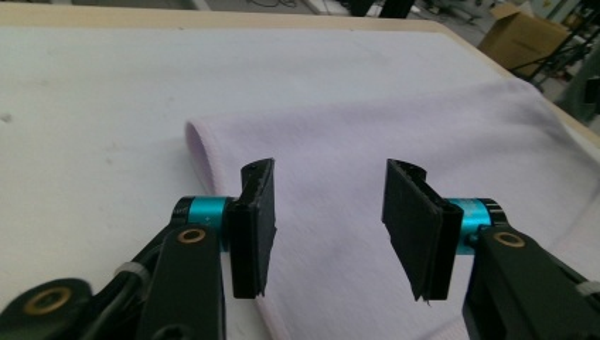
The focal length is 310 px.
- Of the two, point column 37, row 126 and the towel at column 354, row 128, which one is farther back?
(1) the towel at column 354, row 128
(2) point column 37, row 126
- 1
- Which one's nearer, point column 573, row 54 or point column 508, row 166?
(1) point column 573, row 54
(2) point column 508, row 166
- 2
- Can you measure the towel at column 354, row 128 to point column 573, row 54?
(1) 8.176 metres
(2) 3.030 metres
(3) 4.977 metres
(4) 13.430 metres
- 2
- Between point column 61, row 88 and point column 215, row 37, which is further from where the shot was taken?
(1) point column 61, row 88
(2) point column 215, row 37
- 2
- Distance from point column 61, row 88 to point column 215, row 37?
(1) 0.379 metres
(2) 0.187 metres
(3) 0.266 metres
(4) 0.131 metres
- 4
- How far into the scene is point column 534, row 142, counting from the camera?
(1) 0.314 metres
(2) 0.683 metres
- 1
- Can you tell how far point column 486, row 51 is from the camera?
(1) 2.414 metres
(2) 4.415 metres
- 1
